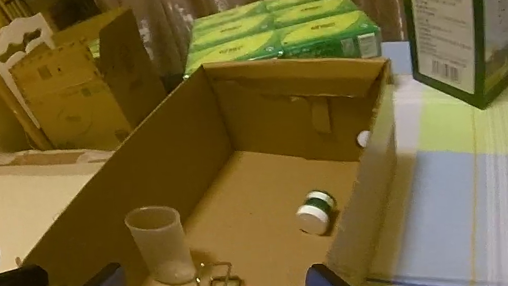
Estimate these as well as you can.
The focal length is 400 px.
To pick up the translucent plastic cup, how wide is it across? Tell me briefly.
About 4 centimeters, judging by the image.
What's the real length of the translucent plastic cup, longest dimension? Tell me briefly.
around 8 centimeters
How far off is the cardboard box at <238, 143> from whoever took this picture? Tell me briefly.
49 centimeters, roughly.
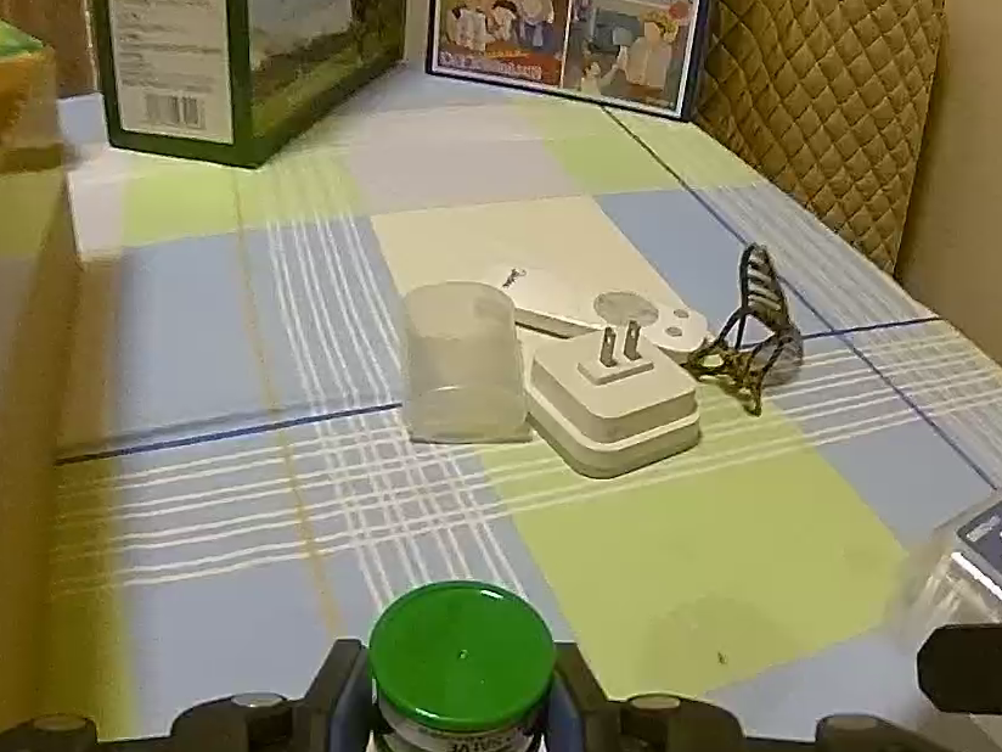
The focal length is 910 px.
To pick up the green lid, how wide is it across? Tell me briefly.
About 3 centimeters, judging by the image.
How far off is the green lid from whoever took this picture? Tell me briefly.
14 centimeters, roughly.
